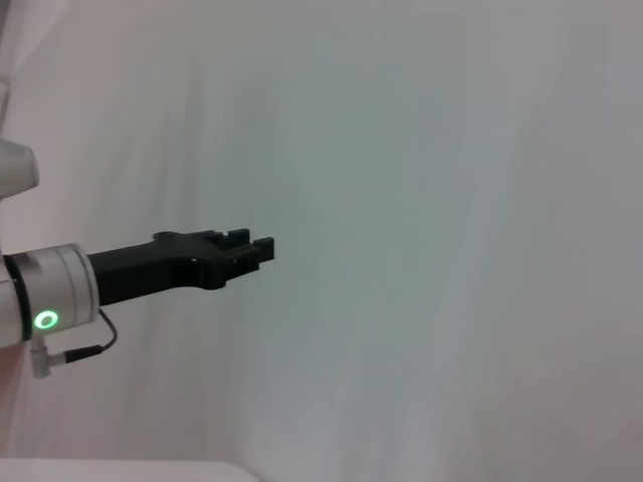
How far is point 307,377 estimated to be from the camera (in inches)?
17.59

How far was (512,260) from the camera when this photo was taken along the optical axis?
15.87 inches

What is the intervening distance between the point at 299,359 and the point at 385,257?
0.099 m

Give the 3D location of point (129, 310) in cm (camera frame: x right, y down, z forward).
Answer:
(-17.2, 5.9, 52.6)

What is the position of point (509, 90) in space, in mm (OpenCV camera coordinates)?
(124, -104, 420)

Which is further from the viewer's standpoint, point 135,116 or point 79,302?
point 135,116

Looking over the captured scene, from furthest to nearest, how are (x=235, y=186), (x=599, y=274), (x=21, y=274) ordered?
(x=235, y=186)
(x=599, y=274)
(x=21, y=274)

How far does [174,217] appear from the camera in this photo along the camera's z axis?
0.543 m

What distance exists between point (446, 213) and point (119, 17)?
406 millimetres

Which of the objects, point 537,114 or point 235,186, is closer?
point 537,114

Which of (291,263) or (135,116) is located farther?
(135,116)

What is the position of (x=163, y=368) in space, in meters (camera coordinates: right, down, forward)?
(-0.136, 0.103, 0.501)

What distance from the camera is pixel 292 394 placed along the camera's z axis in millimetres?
450

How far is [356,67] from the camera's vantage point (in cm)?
48.2

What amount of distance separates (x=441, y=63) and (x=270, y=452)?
0.312 meters

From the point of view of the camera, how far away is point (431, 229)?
42.7cm

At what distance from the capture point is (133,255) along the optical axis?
0.327 metres

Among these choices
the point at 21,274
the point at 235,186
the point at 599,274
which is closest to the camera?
the point at 21,274

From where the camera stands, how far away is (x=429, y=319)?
419 mm

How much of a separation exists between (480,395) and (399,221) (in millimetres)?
130

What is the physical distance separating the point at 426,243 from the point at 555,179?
0.094 metres

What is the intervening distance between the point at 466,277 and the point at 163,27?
382 mm

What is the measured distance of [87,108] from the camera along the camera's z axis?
2.021 ft
